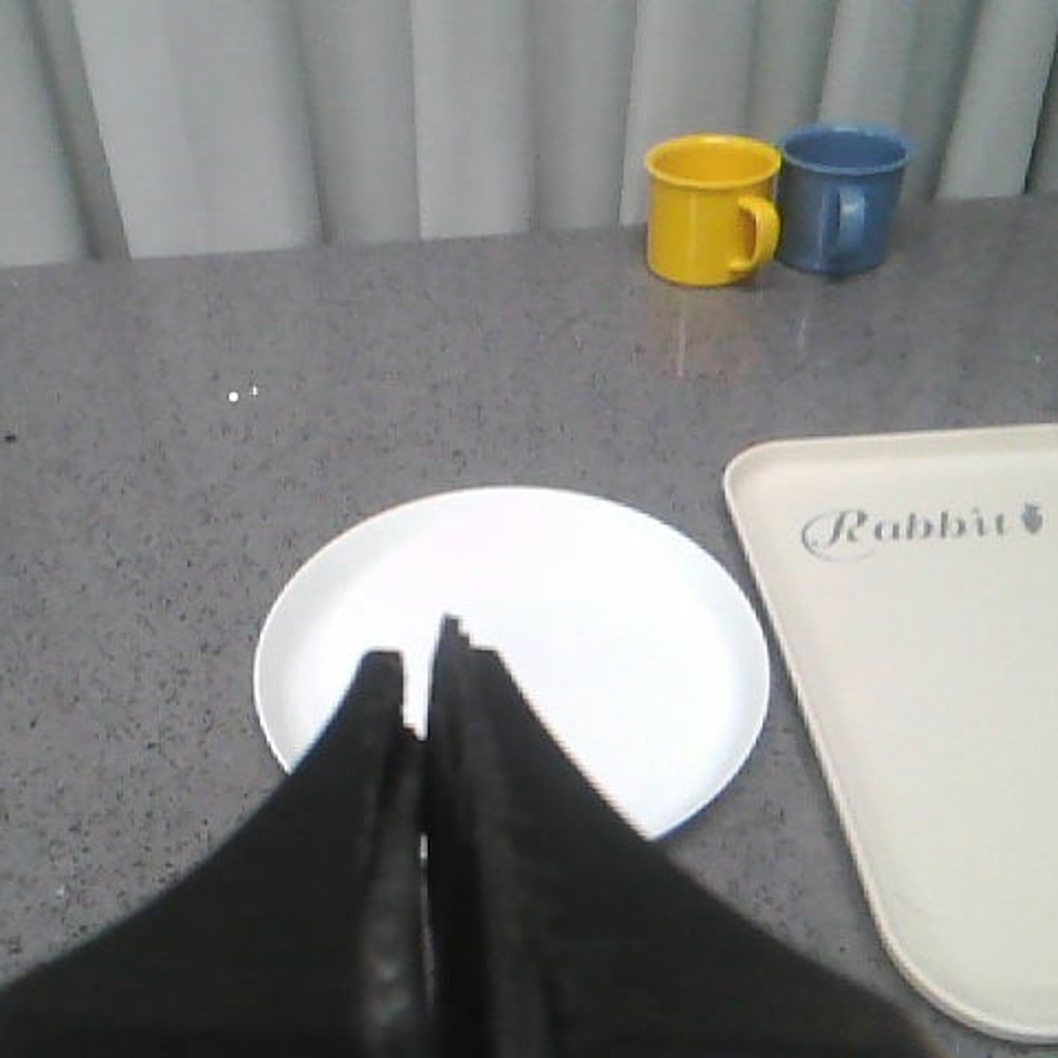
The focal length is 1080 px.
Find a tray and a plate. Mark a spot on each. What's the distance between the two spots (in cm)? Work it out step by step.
Tray: at (946, 574), depth ≈ 42.4 cm
Plate: at (627, 638), depth ≈ 41.7 cm
Difference across the image ≈ 12.7 cm
Depth difference = 42.4 - 41.7 = 0.7 cm
Straight-line distance = √(difference across the image² + depth difference²) = √(12.7² + 0.7²) = 12.7 cm
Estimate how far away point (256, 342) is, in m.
0.62
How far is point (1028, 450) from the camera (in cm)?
48.1
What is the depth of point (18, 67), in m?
0.65
